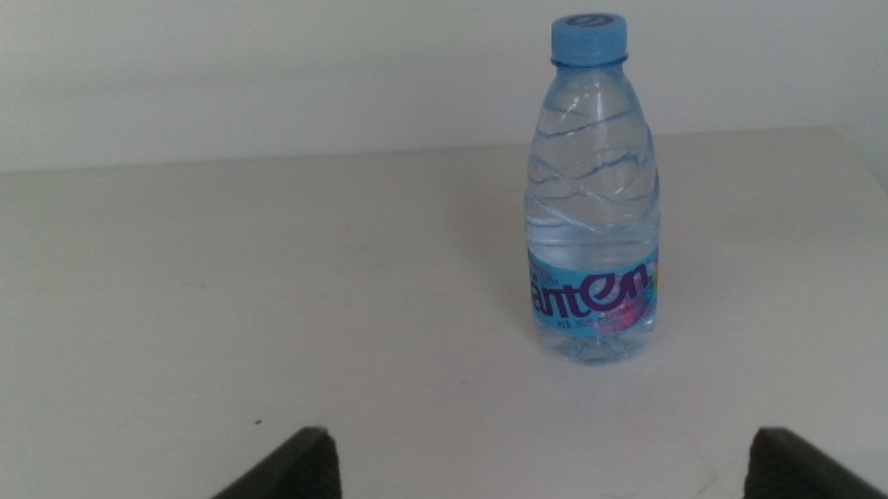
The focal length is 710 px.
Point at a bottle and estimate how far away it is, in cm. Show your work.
Position in the image: (591, 199)
Opposite edges: (526, 191), (657, 186)
Size in the image = sqrt((657 - 526)^2 + (191 - 186)^2) = 131 px
Physical size: about 5.9 cm
Distance = focal length * physical size / size in the image = 710 * 5.9 / 131 = 32.0 cm
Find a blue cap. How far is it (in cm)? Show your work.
Position in the image: (588, 33)
Opposite edges: (552, 39), (626, 39)
Size in the image = 626 - 552 = 74 px
Physical size: about 3.0 cm
Distance = focal length * physical size / size in the image = 710 * 3.0 / 74 = 28.8 cm
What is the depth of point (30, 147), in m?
0.666
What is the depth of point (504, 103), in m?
0.610
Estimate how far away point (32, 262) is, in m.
0.515
